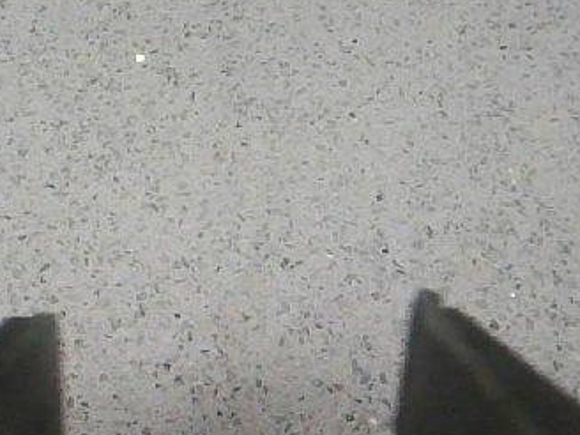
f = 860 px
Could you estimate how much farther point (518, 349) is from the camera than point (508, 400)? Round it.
7 inches
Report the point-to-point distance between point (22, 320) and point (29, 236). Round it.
7 inches
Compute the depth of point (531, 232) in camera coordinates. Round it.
12 inches
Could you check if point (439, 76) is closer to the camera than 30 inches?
yes
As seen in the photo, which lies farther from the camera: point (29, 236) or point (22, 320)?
point (29, 236)
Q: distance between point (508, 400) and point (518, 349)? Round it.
8 inches
